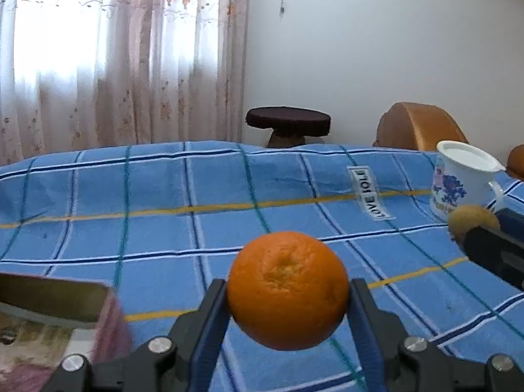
Give me the width of the orange seen at (x=286, y=281), please. (in centimeters)
=> 4.4 cm
